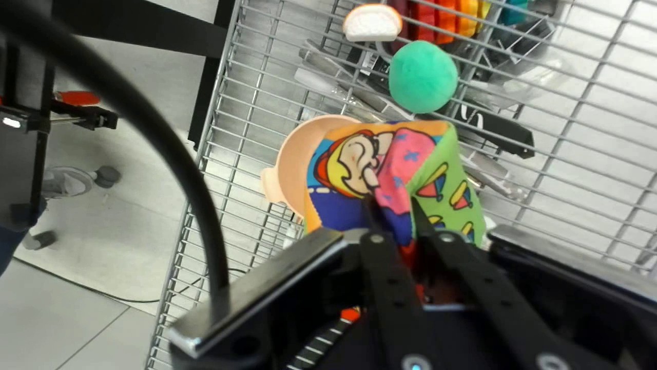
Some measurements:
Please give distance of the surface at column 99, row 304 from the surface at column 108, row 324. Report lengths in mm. 105 millimetres
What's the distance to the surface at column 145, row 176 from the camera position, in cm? 125.5 centimetres
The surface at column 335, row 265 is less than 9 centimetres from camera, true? no
